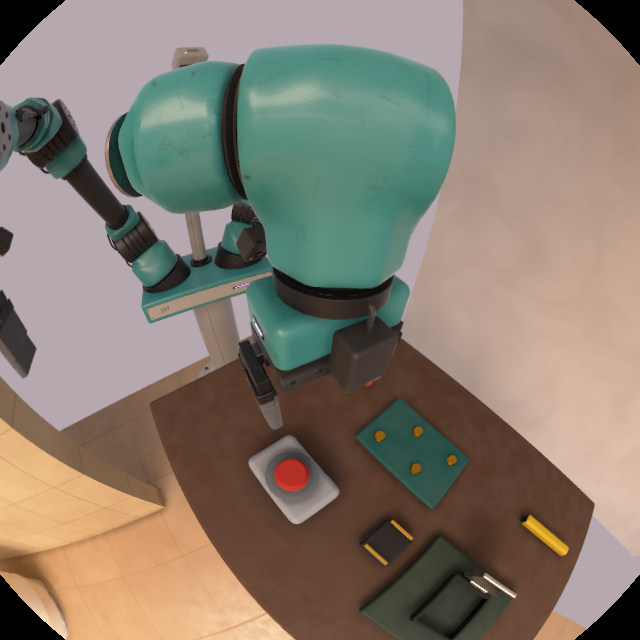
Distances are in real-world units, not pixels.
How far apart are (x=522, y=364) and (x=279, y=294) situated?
4.528 feet

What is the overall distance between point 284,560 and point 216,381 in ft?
1.213

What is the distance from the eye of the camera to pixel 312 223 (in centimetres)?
8.6

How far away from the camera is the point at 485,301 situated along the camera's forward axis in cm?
104.6

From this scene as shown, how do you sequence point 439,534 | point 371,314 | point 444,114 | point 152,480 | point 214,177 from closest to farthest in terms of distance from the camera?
point 444,114 < point 214,177 < point 371,314 < point 439,534 < point 152,480

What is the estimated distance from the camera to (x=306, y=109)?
54mm

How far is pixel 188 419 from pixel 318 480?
275 millimetres

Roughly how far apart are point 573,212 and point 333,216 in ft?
3.797

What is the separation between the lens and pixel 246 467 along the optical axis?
1.158 feet

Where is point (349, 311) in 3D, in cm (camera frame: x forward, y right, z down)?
(11.7, 1.4, -0.4)

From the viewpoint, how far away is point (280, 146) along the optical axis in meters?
0.063

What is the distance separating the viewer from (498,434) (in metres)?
0.397

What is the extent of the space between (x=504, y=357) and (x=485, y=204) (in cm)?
78.2

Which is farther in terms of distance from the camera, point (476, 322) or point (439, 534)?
point (476, 322)

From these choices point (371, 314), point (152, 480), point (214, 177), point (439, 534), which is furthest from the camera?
point (152, 480)

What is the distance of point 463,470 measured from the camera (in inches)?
13.73

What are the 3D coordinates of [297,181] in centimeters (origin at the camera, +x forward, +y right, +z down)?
(7.3, -0.8, -4.6)

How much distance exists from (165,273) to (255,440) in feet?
1.972

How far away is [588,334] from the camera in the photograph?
619mm

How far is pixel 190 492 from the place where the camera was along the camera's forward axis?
0.301 metres

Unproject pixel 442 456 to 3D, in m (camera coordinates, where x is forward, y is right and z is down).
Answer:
(0.366, 0.225, 0.251)

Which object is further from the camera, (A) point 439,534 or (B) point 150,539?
(B) point 150,539
